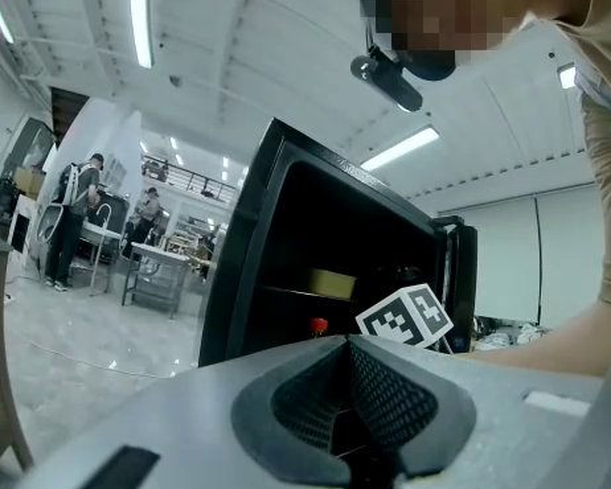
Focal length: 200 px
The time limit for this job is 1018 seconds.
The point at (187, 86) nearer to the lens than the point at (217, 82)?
No.
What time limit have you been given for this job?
The time limit for this job is 1018 seconds.
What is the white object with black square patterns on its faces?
It is a cube with fiducial markers printed on it.
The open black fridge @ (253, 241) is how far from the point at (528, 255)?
My estimate is 3.44 m.
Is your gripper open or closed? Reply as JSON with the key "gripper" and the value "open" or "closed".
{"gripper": "closed"}
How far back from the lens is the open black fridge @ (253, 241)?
It's roughly 0.18 m from the lens.
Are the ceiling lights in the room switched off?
No, the ceiling lights are on.
